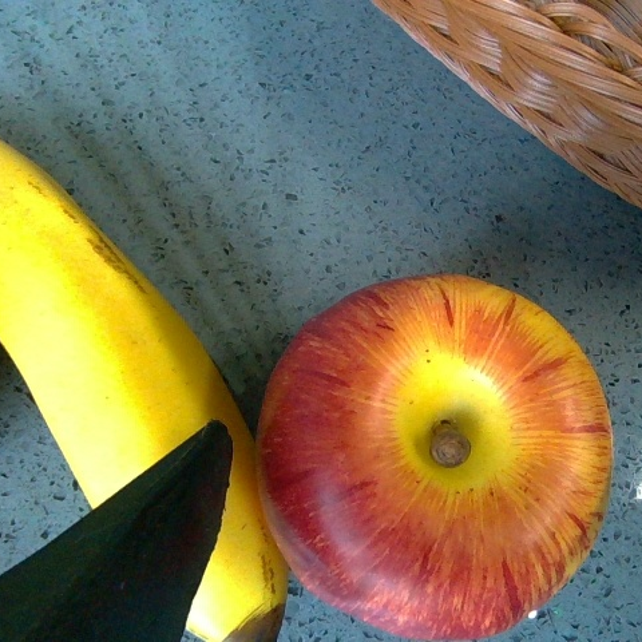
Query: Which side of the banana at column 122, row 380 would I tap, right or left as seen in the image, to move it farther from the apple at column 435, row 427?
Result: right
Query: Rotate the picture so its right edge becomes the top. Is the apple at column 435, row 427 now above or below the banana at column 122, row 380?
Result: above
